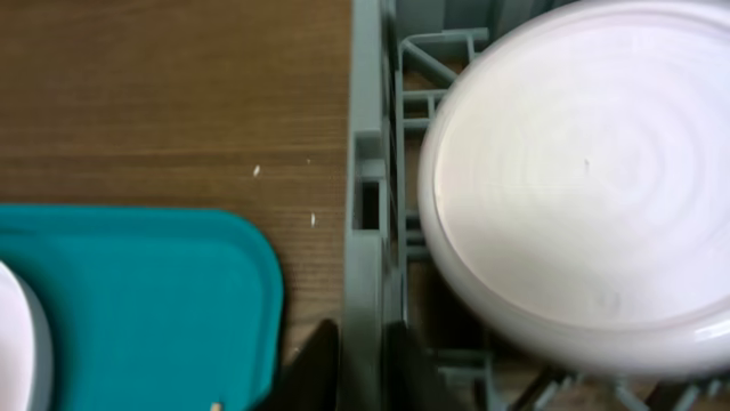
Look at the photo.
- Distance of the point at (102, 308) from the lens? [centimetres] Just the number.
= 20.5
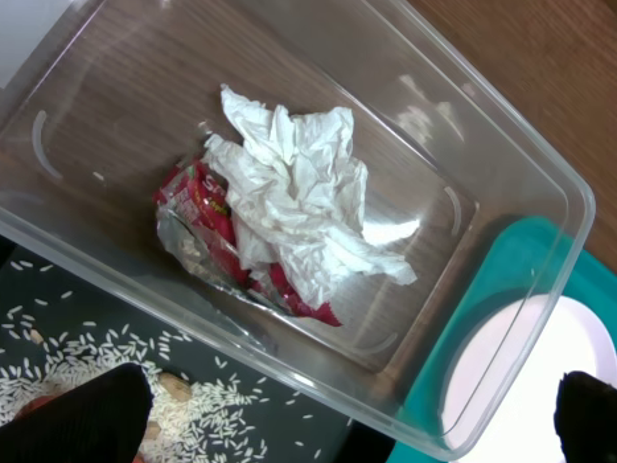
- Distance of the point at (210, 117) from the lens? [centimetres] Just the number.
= 28.6
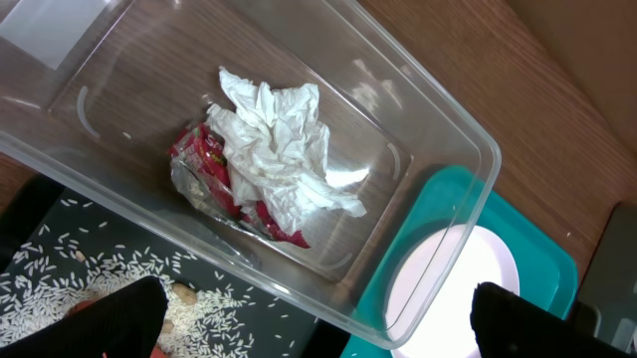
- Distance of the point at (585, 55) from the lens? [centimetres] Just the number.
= 41.4
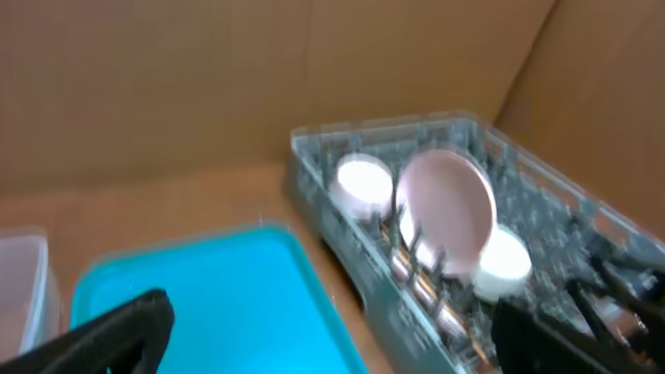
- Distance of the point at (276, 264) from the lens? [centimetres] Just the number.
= 52.6
